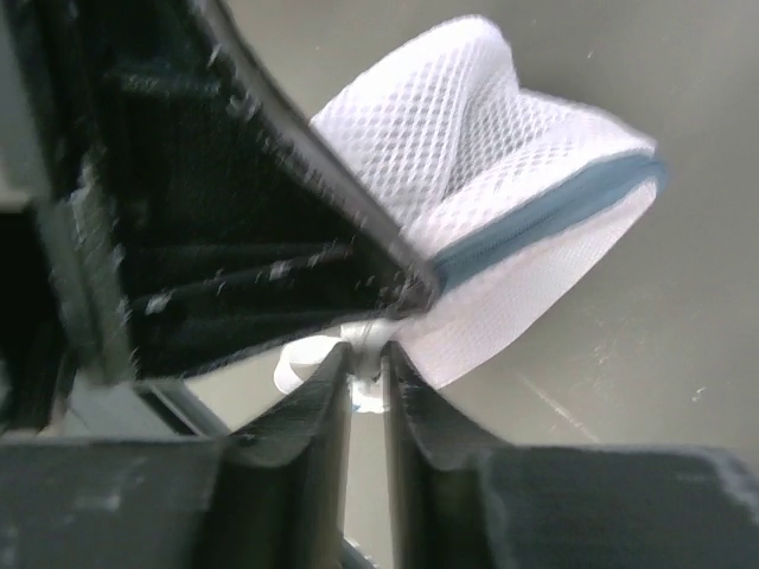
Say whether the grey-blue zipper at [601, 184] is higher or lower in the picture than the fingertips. higher
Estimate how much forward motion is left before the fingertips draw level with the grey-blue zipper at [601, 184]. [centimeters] 2.6
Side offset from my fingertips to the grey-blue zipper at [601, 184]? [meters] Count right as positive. 0.067
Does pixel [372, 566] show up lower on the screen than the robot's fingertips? yes
